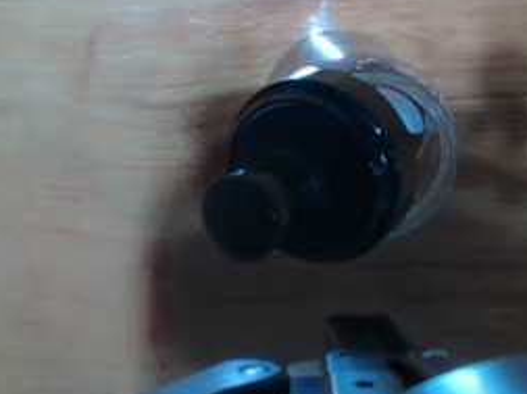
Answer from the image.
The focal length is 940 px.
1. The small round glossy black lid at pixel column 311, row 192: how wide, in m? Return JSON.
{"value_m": 0.059}
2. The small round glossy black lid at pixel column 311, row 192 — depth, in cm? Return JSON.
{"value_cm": 29.3}
